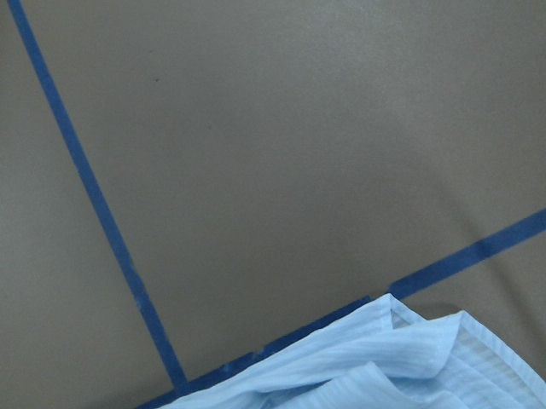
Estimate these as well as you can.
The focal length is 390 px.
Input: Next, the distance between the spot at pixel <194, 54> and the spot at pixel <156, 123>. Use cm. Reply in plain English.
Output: Just about 5.0 centimeters.
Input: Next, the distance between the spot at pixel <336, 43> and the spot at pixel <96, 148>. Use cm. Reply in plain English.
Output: Just about 16.9 centimeters.
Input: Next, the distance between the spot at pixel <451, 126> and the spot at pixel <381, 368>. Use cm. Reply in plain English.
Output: Just about 13.2 centimeters.
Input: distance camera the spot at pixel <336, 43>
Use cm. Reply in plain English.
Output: Depth: 23.1 centimeters.
